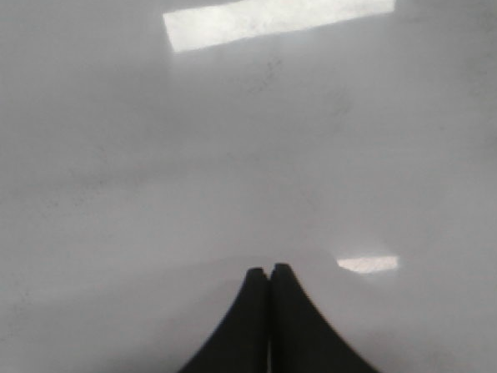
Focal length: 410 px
**How far is the board at (267, 78) from where the fingertips are?
[A] 36 mm
[B] 75 mm**
B

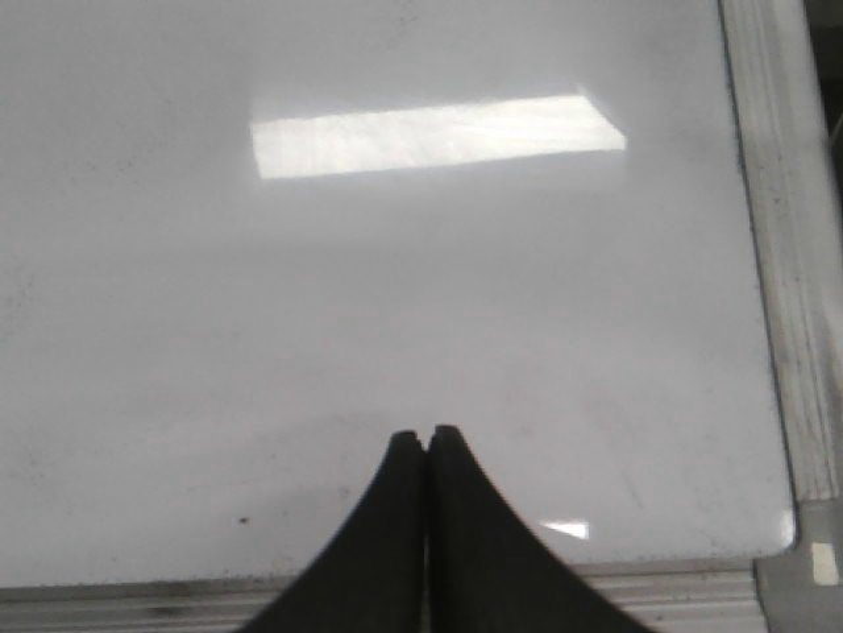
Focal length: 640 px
**How far is the board at (395, 290) from where the fingertips are?
[A] 10 mm
[B] 32 mm
[C] 58 mm
[D] 18 mm**
C

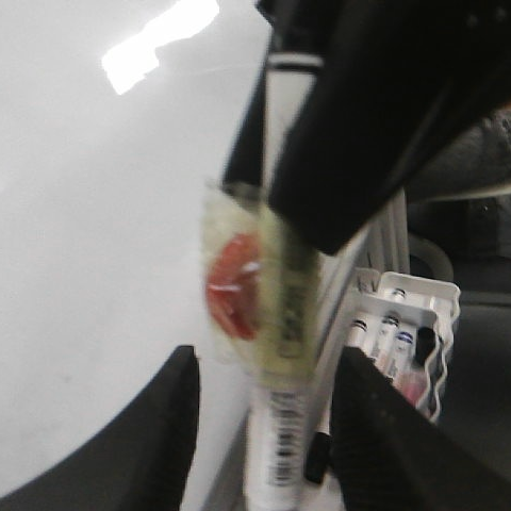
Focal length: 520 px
**How far is the white tray at (410, 341) from where the fingertips are?
[A] 356 mm
[B] 598 mm**
A

